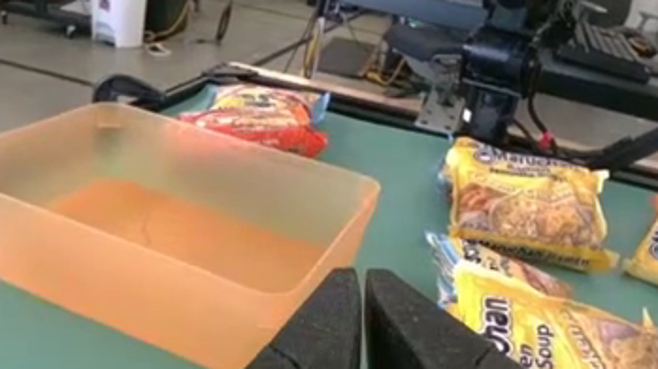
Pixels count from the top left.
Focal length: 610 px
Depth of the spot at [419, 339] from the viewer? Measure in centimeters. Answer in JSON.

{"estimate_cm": 7.7}

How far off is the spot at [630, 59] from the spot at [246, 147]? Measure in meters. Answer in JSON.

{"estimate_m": 0.852}

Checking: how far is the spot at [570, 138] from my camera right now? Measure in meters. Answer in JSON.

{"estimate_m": 1.039}

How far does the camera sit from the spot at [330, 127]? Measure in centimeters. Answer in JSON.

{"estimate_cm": 73.7}

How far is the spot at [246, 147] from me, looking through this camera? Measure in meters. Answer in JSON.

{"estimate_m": 0.475}

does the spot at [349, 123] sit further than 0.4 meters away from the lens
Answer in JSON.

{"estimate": true}

